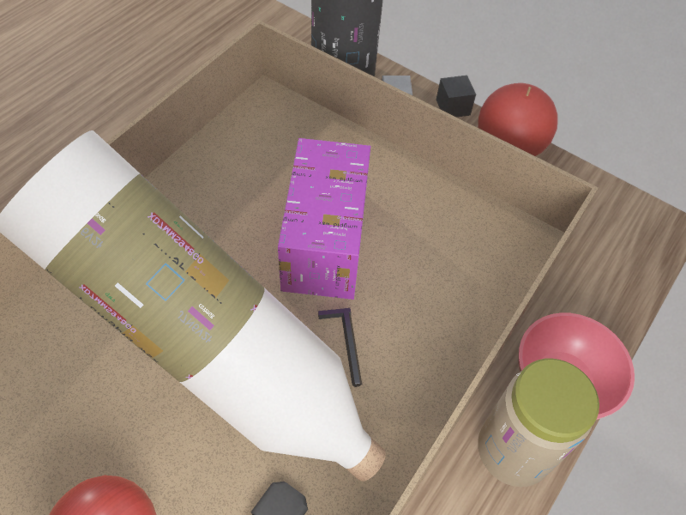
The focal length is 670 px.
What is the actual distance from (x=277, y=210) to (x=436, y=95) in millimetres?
251

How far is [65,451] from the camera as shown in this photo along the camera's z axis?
537 millimetres

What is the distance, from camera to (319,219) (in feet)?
1.914

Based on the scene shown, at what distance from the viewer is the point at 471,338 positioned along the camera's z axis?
1.997 feet

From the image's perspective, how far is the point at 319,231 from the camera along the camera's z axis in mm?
576

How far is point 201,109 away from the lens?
72.1cm

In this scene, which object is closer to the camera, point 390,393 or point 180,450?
point 180,450

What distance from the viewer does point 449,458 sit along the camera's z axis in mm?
550

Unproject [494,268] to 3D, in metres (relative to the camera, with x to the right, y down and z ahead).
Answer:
(0.148, 0.010, 0.653)

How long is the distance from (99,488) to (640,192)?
596mm

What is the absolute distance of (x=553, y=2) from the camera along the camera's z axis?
6.821 ft

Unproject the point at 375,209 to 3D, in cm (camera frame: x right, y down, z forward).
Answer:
(3.3, -4.9, 68.6)

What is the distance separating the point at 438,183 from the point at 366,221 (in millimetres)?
94

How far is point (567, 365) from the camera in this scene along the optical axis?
1.540 feet

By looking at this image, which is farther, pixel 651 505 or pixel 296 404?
pixel 651 505

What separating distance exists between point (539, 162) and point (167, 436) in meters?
0.415

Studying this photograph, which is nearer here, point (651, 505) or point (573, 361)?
point (573, 361)
